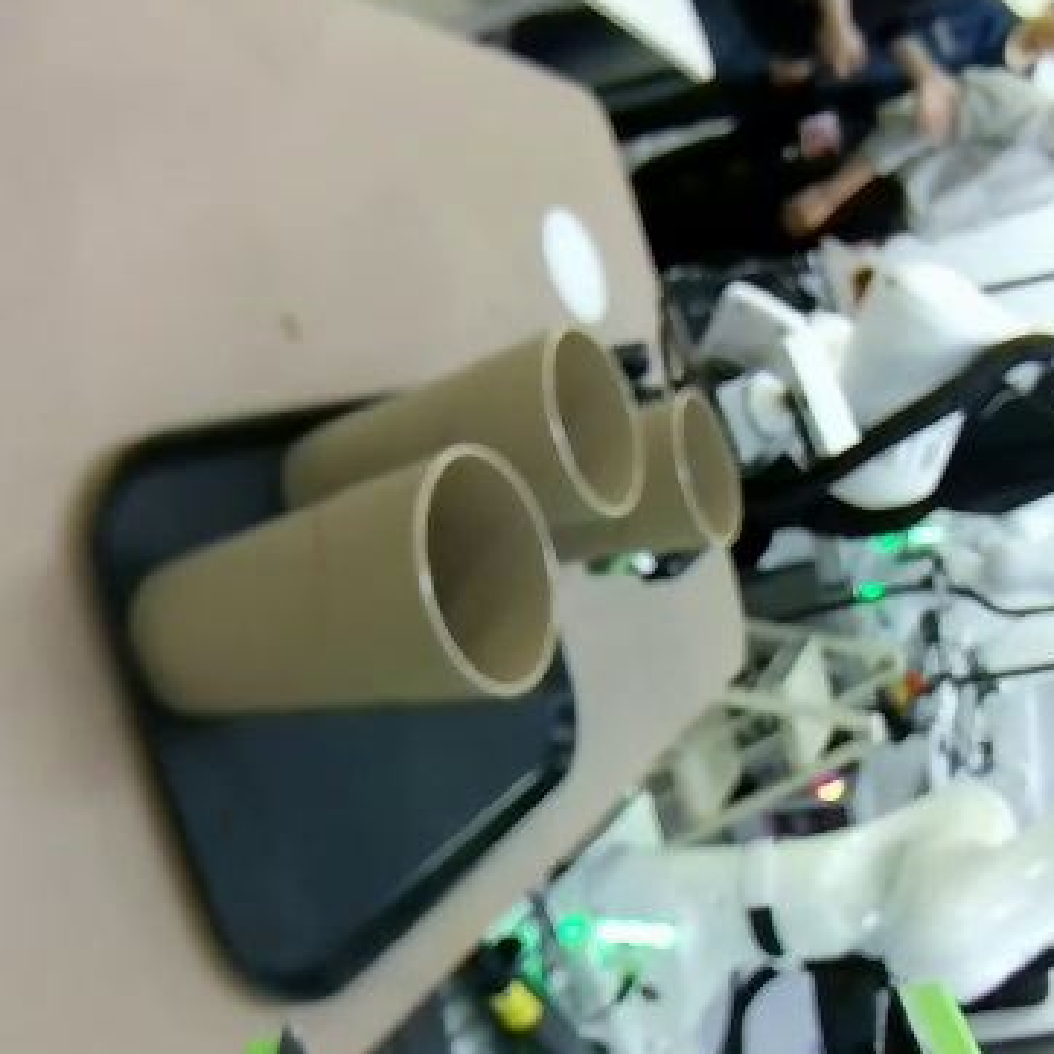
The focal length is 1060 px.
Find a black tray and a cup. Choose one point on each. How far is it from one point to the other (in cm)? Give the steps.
Black tray: pixel (327, 825), depth ~ 49.9 cm
Cup: pixel (391, 592), depth ~ 33.2 cm
Offset across the image ~ 11.6 cm
Depth offset = 49.9 - 33.2 = 16.7 cm
Straight-line distance = sqrt(offset across the image**2 + depth offset**2) = sqrt(11.6**2 + 16.7**2) = 20.3 cm
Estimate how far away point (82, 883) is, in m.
0.378
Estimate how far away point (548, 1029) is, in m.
0.831
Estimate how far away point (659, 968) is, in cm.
95.4
